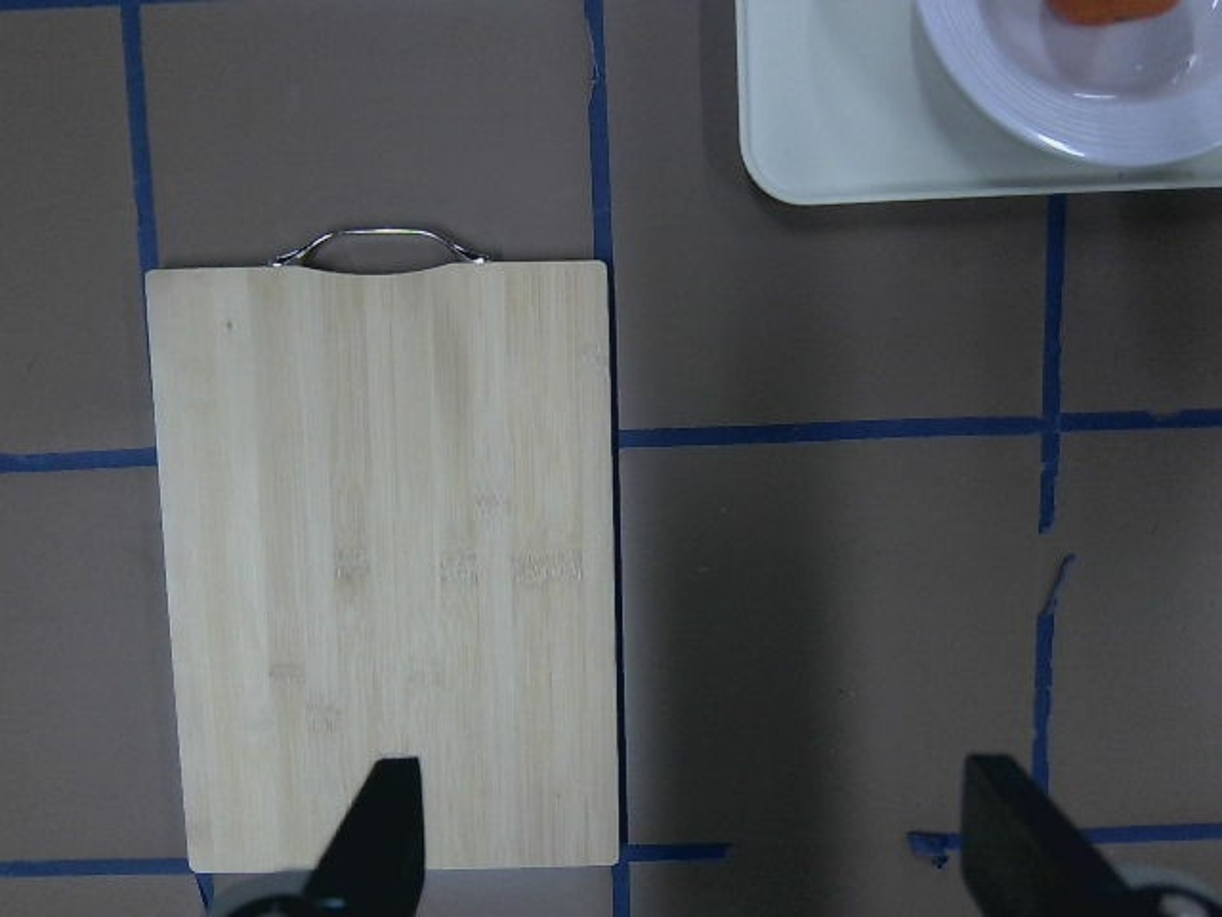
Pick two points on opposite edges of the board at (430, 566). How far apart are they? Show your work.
Real size ≈ 23.8 cm
Edges: (167, 572), (613, 563)
Size in pixels = √((613 - 167)² + (572 - 563)²) = 446 px
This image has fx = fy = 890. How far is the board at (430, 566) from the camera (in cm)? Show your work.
Depth = focal length × real size / size in pixels = 890 × 23.8 / 446 = 47.5 cm
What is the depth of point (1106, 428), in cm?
47.9
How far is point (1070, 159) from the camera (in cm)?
46.1
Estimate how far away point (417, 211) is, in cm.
46.4
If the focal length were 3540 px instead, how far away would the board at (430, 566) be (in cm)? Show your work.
Depth = focal length × real size / size in pixels = 3540 × 23.8 / 446 = 188.9 cm
